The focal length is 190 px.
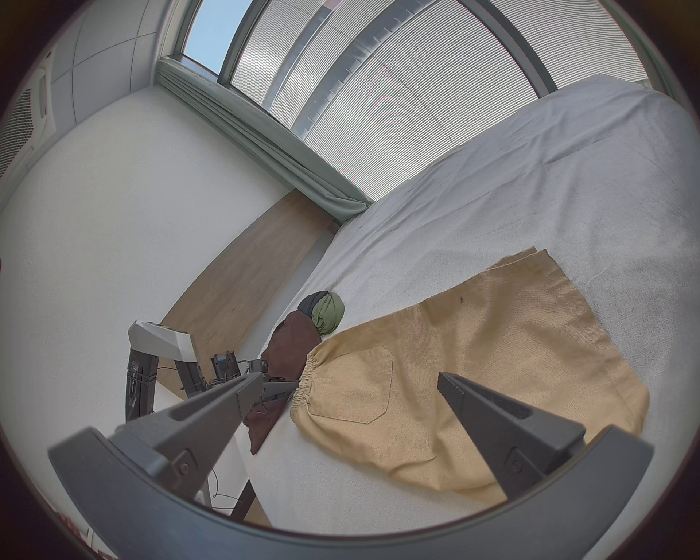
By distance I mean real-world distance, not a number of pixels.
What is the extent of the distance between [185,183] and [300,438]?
56.97 inches

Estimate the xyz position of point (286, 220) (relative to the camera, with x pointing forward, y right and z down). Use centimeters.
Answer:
(122.3, -42.4, -41.4)

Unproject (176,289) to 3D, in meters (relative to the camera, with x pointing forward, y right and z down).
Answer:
(0.746, -0.869, 0.043)

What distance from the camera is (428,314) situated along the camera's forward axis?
0.258 metres

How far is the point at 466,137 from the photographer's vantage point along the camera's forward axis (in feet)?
2.588

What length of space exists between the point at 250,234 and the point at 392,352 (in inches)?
43.05

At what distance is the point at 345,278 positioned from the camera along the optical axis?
667mm

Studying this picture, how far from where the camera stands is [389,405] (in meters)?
0.221

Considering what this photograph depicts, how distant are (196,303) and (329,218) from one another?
107.4cm

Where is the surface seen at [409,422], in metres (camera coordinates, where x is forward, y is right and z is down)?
(0.187, 0.072, 0.168)

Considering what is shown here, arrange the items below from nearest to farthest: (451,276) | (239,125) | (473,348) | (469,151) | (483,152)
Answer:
(473,348) → (451,276) → (483,152) → (469,151) → (239,125)

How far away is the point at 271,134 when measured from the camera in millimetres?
1017

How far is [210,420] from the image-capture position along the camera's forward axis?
46 millimetres

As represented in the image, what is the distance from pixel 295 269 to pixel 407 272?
88.3cm

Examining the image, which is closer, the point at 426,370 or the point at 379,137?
the point at 426,370

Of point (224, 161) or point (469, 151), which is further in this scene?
point (224, 161)

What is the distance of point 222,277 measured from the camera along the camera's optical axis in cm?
89.0

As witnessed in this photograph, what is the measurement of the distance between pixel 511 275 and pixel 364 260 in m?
0.477

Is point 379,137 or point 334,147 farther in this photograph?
point 334,147

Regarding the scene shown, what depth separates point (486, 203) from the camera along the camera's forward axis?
13.28 inches

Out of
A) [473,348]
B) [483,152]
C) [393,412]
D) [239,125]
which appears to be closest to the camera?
[473,348]

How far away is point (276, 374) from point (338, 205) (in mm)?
1130

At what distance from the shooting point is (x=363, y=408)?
234 millimetres
